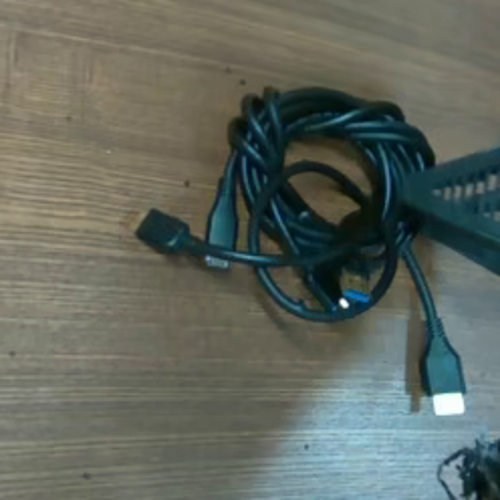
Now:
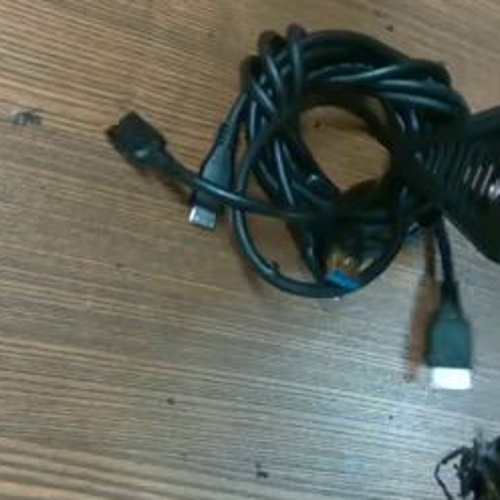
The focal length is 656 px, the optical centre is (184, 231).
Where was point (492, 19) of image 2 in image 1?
[337, 56]
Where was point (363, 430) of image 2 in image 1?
[282, 464]
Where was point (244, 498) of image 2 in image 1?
out of view
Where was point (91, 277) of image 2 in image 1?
out of view
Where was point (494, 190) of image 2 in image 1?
moved
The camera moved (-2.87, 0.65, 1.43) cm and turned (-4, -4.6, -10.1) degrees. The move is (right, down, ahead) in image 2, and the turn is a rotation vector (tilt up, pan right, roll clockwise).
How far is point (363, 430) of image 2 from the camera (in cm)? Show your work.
Same point in image 1: (282, 464)
Lens distortion: small
Without the rotation = (282, 464) rotated by (4, 4.6, 10.1) degrees = (295, 434)
Parallax in x = 295 - 363 = -68 px
Pixels from centre = 295 - 184 = 111 px
Depth = (focal length * move right - pixels from centre * move ahead) / parallax = (656 * (-2.87) - 111 * 1.43) / (-68) = (-1882.72 - 158.73) / (-68) = -2041.45 / (-68) = 30.0 cm
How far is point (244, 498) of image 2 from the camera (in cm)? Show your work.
Same point in image 1: out of view, so can't triangulate
Depth: about 27.6 cm
